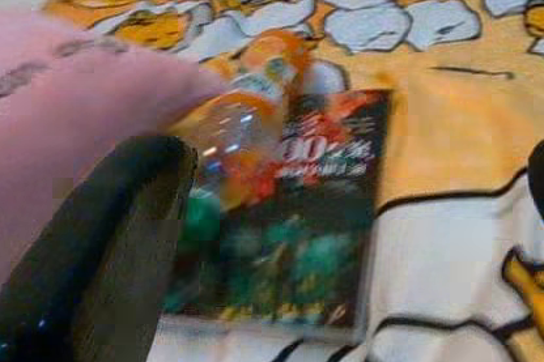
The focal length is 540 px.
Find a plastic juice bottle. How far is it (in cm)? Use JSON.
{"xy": [236, 128], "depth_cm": 35.8}
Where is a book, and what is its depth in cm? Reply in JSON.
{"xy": [285, 264], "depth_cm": 31.4}
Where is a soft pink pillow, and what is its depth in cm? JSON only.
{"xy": [20, 101], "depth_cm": 29.3}
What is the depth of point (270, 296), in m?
0.300
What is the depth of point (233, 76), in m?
0.396
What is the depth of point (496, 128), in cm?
35.2
